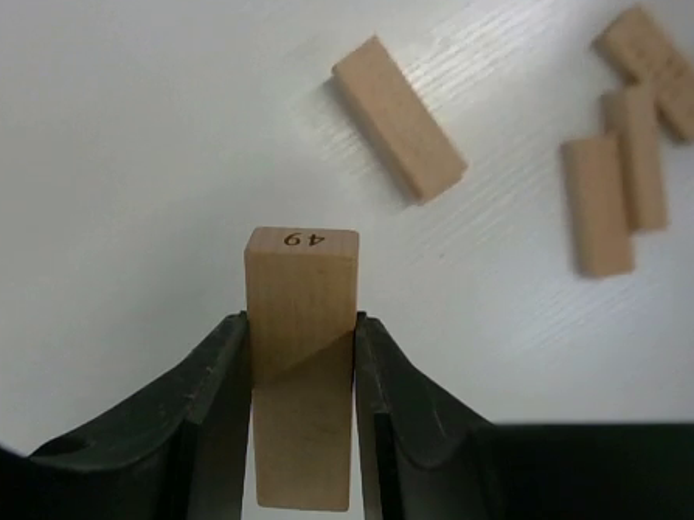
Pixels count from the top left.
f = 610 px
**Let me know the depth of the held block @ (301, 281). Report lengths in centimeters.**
13.3cm

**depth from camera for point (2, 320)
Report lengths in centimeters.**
32.1cm

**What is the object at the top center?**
a wooden block

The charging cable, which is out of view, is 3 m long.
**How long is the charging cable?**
The charging cable is 3 m long.

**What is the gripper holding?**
a wooden block

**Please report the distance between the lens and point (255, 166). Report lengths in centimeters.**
31.8cm

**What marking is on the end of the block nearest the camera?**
the number 49

